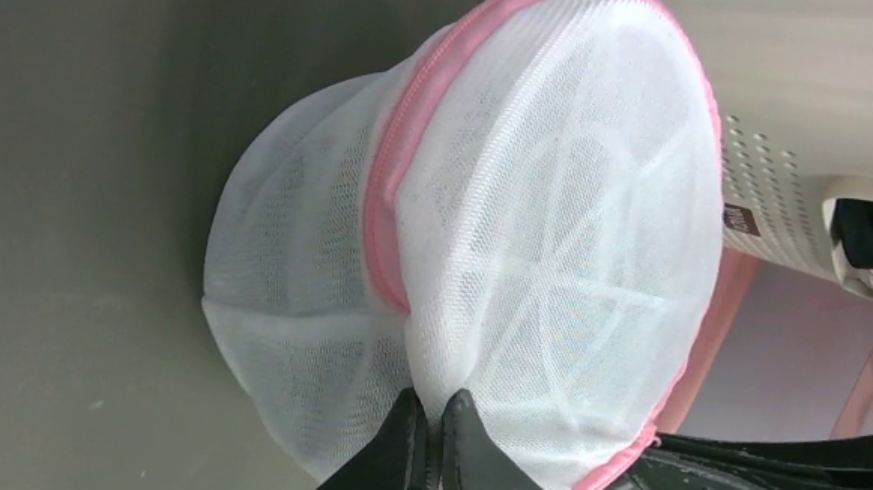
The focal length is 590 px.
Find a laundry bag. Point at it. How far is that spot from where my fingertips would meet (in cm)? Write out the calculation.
Where the fingertips would meet: pixel (435, 403), depth ≈ 14.9 cm
Laundry bag: pixel (486, 217), depth ≈ 13.3 cm
Ahead = object depth − fingertip depth = 13.3 − 14.9 = -1.6 cm
Right of the fingertips ≈ 1.1 cm
Down from the fingertips ≈ -4.4 cm
Distance = √(ahead² + right² + down²) = √((-1.6)² + 1.1² + (-4.4)²) = 4.8 cm
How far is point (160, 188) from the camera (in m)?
0.206
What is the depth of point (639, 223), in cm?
17.8
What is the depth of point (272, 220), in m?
0.187
